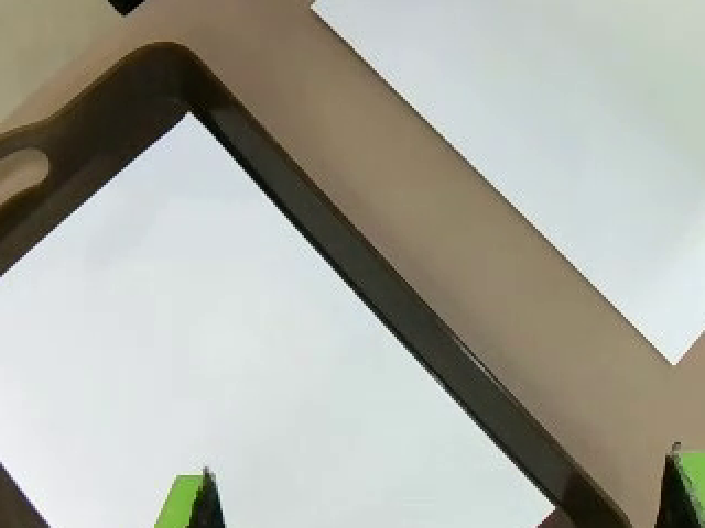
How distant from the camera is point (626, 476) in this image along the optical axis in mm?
407

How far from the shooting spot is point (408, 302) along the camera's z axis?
0.406m

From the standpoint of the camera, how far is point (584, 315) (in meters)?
0.425

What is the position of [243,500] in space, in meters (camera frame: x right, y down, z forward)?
(-0.058, 0.125, 0.406)

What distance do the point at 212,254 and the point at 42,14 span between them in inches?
47.05

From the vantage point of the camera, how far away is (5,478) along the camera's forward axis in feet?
1.349

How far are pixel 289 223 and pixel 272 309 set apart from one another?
4.8 cm

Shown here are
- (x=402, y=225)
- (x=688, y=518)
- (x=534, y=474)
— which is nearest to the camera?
(x=688, y=518)

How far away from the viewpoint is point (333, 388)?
41.6cm

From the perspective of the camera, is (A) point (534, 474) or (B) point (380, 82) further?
(B) point (380, 82)

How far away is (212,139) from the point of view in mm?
441

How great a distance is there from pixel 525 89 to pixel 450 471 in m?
0.222

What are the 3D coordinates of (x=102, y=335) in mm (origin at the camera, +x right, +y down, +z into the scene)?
(-138, 40, 423)

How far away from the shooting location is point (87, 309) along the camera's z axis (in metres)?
0.425

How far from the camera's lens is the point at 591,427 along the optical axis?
1.355 ft

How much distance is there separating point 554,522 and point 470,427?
69 millimetres

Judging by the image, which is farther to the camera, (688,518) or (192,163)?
(192,163)

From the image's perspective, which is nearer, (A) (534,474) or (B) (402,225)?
(A) (534,474)

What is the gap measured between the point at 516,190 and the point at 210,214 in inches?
6.72

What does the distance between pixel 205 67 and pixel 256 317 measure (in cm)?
14.0

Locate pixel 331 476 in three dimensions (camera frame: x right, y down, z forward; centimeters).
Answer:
(-1.2, 11.1, 40.8)

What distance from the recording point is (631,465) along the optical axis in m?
0.409

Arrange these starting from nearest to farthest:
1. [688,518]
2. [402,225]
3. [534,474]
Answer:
[688,518] → [534,474] → [402,225]
